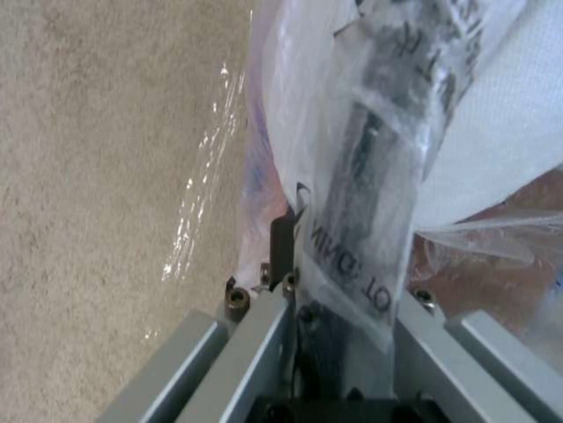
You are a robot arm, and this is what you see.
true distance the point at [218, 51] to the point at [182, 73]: 0.05 metres.
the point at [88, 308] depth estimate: 0.40 metres.
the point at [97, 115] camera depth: 0.38 metres.
